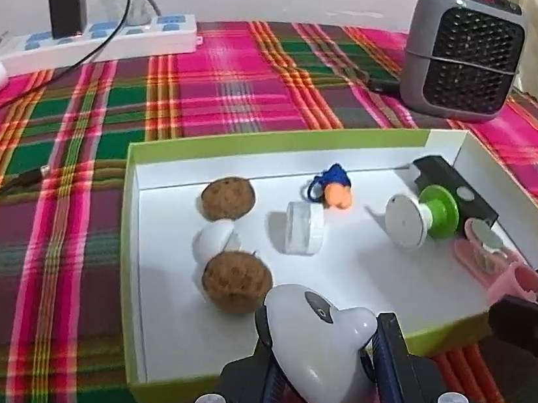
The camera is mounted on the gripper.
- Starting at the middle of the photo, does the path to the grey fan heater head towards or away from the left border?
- Away from
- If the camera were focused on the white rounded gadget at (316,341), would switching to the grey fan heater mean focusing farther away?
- Yes
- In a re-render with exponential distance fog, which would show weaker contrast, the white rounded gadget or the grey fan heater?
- The grey fan heater
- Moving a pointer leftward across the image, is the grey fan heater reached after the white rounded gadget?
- No
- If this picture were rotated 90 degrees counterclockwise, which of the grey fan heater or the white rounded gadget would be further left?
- The grey fan heater
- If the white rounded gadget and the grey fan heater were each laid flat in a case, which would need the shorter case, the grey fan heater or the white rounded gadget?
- The white rounded gadget
